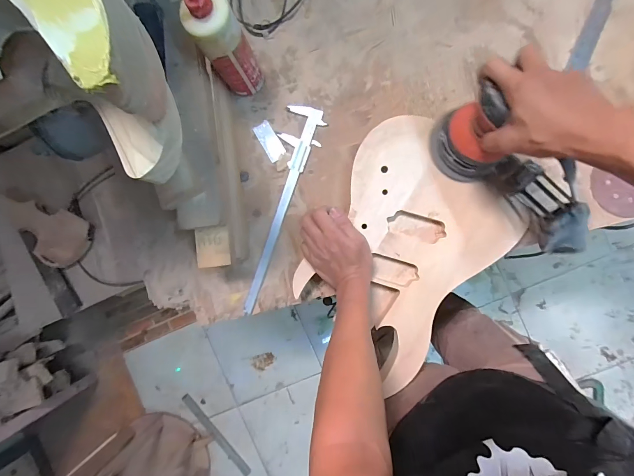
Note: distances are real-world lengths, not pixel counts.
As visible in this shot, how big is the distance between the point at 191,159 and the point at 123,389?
1.73 m

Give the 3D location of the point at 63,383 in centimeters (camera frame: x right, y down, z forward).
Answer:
(-100.4, 57.7, 124.7)

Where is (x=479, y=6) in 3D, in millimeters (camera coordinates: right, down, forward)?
(277, -394, 536)

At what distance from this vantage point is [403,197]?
514 millimetres

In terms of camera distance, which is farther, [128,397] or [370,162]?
[128,397]

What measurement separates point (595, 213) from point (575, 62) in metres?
0.25

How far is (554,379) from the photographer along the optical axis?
0.47 metres

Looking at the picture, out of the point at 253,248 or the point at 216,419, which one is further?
the point at 216,419

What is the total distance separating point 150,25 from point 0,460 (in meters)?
1.68

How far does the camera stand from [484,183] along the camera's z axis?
51.0 cm

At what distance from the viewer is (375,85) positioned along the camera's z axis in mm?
560

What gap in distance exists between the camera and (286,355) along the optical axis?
131.3 cm

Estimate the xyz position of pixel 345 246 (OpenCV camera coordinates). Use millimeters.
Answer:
(43, 13, 475)

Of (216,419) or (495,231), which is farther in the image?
(216,419)

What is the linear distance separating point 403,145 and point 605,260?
3.813 ft

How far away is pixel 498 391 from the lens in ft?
1.35

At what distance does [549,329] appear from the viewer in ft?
4.05

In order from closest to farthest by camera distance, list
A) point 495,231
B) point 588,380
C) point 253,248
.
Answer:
point 495,231 → point 253,248 → point 588,380

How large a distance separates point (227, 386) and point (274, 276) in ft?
3.28

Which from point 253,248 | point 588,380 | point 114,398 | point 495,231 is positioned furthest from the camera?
point 114,398

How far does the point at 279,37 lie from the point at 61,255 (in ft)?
3.15

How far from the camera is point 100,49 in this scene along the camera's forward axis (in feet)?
0.58

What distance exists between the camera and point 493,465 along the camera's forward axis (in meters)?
0.29
